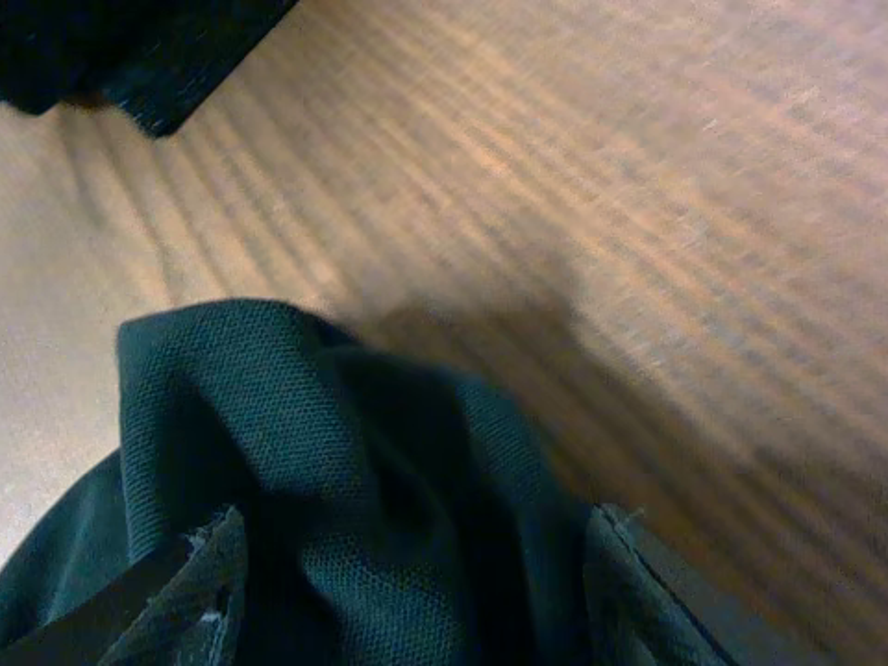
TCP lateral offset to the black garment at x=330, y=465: 13 mm left.
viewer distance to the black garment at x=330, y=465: 90 mm.
